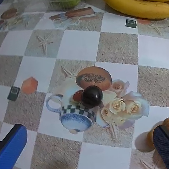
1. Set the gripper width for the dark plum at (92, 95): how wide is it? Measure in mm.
28 mm.
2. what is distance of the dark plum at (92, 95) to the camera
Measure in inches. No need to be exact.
8 in.
